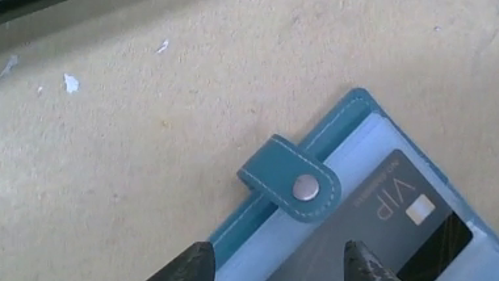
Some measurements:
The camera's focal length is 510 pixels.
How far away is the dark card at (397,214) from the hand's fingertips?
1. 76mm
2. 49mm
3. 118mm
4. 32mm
1

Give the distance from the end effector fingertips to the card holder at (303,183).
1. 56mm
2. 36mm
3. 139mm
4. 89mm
2

